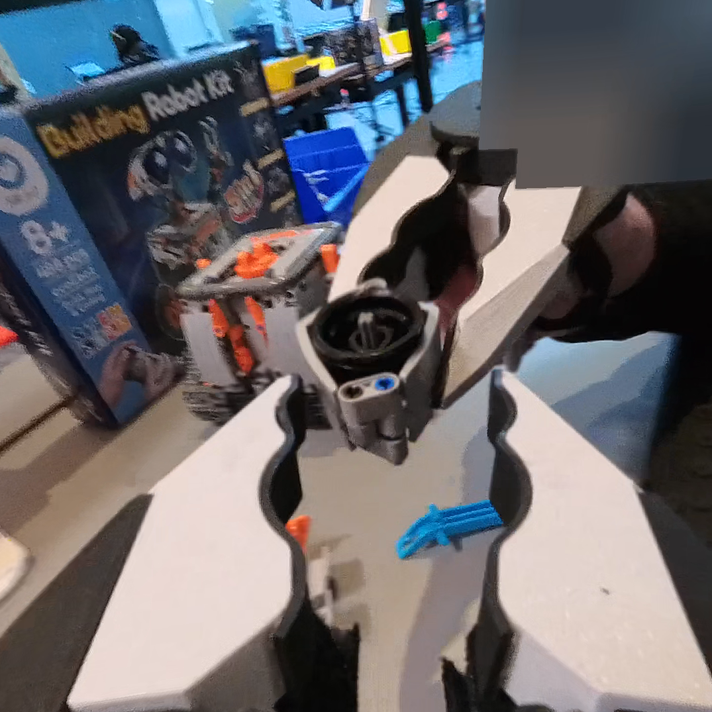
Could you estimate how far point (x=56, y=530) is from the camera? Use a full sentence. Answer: Measured from the camera, point (x=56, y=530) is 369 millimeters away.
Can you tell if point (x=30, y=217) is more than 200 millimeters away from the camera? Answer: Yes.
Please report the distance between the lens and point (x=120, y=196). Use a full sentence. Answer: Along the camera's viewing axis, point (x=120, y=196) is 453 millimeters out.
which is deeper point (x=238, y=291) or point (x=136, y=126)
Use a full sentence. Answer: Between point (x=238, y=291) and point (x=136, y=126), the object deeper in the scene is point (x=136, y=126).
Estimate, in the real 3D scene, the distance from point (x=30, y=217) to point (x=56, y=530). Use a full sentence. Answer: The actual distance between point (x=30, y=217) and point (x=56, y=530) is close to 213 millimeters.
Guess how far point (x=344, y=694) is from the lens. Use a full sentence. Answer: Relative to the camera, point (x=344, y=694) sits at a depth of 207 millimeters.
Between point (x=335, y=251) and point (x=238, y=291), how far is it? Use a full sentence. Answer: distance from point (x=238, y=291) to point (x=335, y=251) is roughly 66 millimeters
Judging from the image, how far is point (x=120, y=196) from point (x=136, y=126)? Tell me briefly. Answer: Straight-line distance, point (x=120, y=196) to point (x=136, y=126): 57 millimeters.
